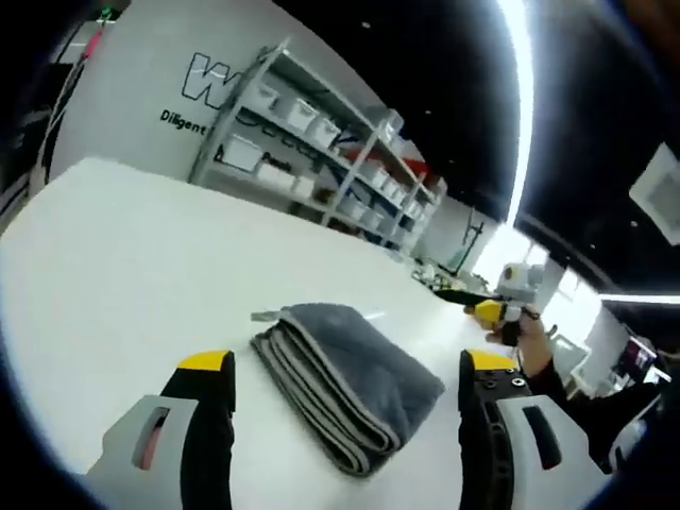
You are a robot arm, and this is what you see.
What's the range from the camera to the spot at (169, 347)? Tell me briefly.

About 0.16 m from the camera.

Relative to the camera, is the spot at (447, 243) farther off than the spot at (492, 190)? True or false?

True

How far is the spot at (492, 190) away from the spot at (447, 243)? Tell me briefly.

Looks like 1.93 m.

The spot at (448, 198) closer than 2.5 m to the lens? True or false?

False

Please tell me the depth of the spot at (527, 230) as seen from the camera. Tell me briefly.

Roughly 4.48 m.

